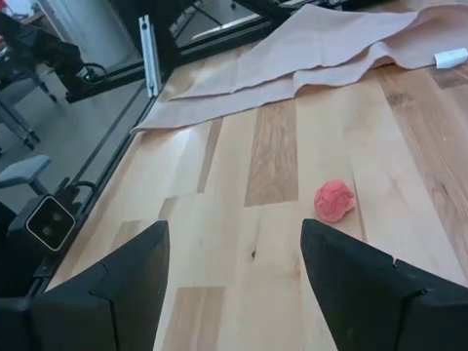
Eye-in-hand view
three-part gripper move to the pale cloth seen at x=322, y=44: Right: 15.0cm; up: 7.4cm; forward: 37.4cm
